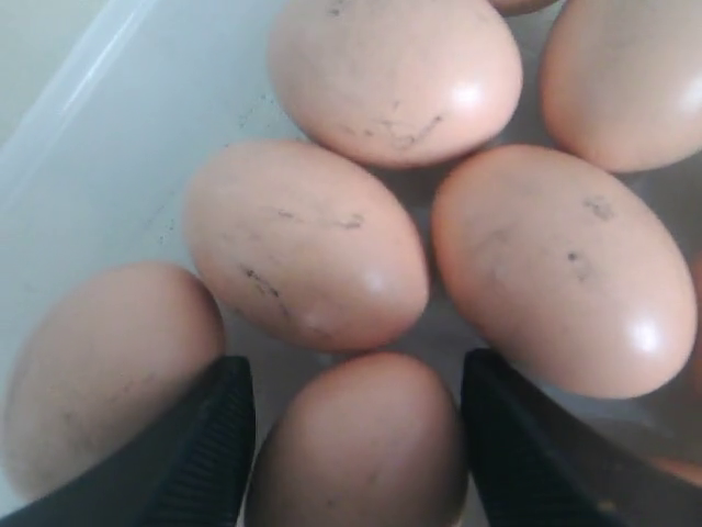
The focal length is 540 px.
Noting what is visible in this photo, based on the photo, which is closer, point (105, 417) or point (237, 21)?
point (105, 417)

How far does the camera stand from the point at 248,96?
6.12 inches

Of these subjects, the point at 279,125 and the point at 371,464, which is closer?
the point at 371,464

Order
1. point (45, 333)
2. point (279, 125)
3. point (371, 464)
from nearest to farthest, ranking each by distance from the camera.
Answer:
1. point (371, 464)
2. point (45, 333)
3. point (279, 125)

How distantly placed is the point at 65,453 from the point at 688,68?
134 millimetres

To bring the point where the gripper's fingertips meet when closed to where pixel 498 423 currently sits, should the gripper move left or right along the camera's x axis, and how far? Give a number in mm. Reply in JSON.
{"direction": "right", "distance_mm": 24}

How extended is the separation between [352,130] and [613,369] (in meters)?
0.065

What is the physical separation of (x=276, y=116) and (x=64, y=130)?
64mm

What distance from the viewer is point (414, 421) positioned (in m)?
0.092

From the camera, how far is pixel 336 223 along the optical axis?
0.333 feet

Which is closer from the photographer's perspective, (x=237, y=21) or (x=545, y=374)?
(x=545, y=374)

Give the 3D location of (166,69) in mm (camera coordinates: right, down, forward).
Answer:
(-54, -51, 159)

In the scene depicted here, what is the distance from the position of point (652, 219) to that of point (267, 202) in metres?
0.074

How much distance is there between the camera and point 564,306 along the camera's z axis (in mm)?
95

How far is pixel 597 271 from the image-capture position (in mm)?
95

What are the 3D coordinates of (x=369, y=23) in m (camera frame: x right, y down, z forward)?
(0.004, -0.042, 0.105)

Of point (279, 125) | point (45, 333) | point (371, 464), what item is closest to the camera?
point (371, 464)

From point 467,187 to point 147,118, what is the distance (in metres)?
0.099

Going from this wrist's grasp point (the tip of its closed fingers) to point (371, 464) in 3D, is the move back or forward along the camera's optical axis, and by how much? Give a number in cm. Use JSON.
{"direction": "back", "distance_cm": 3.3}

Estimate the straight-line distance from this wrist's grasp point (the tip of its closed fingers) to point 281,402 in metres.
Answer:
0.032

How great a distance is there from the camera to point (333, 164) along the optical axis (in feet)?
0.355

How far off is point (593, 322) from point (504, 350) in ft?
0.057

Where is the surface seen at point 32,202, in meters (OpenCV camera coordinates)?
(-0.092, -0.012, 0.159)

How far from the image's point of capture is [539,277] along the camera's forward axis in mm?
96

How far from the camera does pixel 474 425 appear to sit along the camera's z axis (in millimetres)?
109

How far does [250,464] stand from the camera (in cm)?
11.4

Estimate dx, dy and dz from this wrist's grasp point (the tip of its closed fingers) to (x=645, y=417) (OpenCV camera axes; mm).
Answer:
(73, 10, 17)
